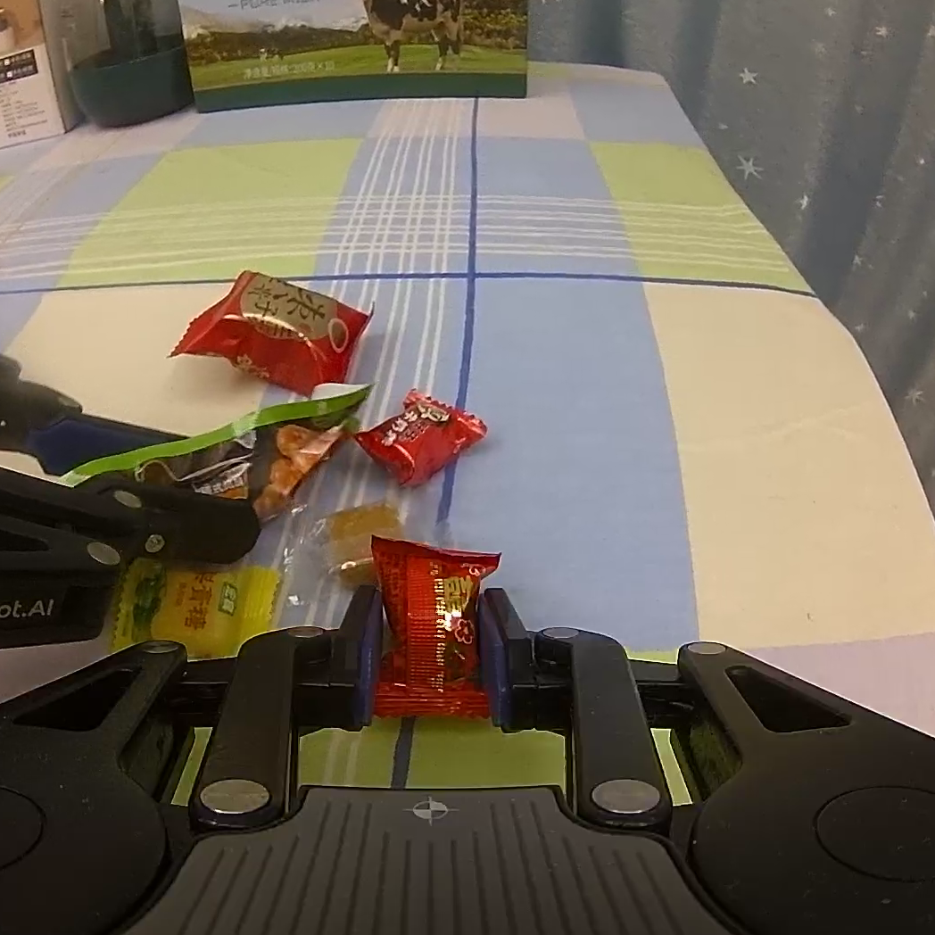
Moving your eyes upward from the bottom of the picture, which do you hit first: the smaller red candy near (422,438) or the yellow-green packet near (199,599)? the yellow-green packet
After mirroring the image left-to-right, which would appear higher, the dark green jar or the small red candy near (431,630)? the dark green jar
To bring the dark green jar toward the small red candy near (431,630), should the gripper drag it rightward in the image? yes
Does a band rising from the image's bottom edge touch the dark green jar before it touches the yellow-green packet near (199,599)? no
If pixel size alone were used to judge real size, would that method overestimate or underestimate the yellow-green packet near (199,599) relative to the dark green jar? overestimate
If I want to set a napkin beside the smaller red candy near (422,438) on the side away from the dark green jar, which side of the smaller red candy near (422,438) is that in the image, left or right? right
